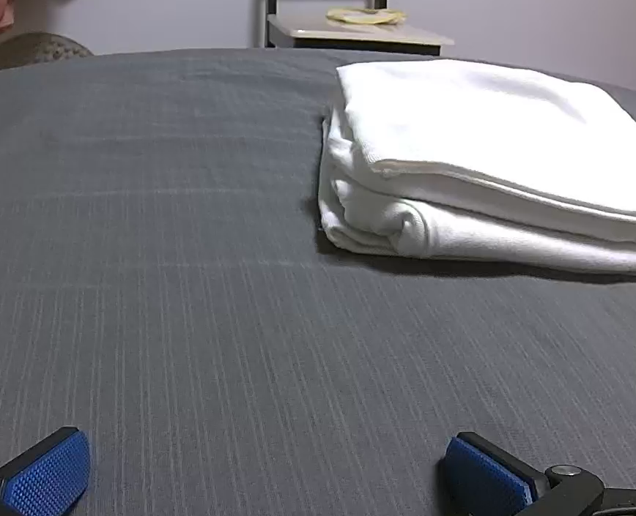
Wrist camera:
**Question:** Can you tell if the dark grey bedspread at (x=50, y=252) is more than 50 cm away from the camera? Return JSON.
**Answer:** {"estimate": false}

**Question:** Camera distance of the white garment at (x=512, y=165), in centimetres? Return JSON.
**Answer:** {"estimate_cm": 23.0}

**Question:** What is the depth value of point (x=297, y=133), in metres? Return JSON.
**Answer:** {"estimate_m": 0.361}

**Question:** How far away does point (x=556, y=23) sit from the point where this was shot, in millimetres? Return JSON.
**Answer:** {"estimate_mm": 1760}

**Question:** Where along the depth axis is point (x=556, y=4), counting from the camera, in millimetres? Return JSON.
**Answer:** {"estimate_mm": 1725}

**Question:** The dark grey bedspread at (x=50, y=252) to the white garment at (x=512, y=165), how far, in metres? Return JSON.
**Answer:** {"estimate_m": 0.205}

